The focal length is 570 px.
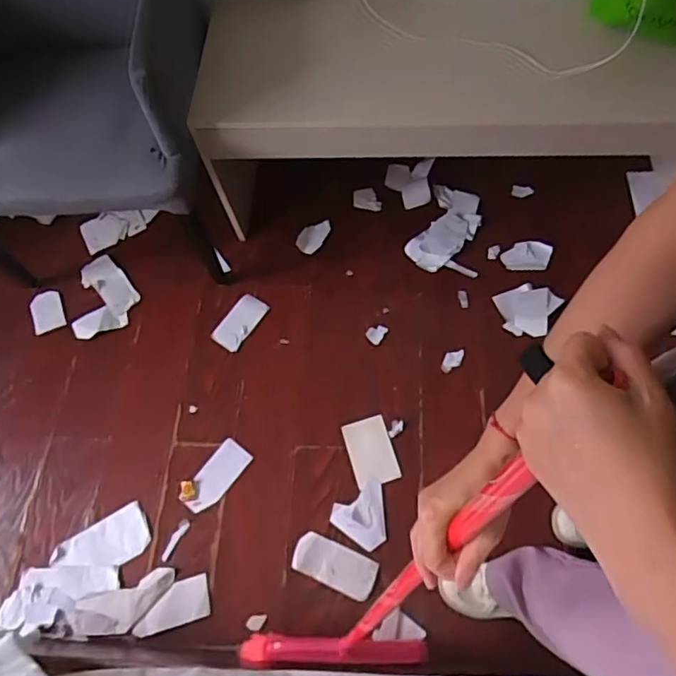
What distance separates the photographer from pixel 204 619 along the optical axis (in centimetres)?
126.5

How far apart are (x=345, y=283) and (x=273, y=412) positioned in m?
0.389

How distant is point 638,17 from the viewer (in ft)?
3.241

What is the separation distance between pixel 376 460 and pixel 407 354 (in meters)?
0.269

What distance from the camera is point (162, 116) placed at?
109.3 centimetres

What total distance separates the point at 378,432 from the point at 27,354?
0.932 m

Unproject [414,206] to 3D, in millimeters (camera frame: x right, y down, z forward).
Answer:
(225, -385, 1598)

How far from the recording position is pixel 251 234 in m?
1.588

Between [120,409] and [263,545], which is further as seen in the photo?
[120,409]

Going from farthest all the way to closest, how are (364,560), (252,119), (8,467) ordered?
1. (8,467)
2. (364,560)
3. (252,119)

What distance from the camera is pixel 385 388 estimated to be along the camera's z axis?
140.3 cm

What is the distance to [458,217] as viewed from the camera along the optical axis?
5.103 ft

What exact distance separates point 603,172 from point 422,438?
921 millimetres

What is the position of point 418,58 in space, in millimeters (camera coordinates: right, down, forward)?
(162, -559, 1064)

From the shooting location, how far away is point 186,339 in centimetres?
152.1

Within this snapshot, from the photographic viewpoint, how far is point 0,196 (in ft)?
3.809

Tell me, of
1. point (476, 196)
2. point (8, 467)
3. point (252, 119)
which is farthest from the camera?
point (476, 196)

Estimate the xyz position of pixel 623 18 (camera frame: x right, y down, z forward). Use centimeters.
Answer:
(57.3, -64.0, 104.4)

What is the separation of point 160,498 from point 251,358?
379 millimetres

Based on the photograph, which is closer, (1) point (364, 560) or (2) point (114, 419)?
(1) point (364, 560)

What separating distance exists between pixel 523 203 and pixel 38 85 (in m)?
1.340

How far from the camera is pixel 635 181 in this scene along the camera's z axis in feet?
5.060
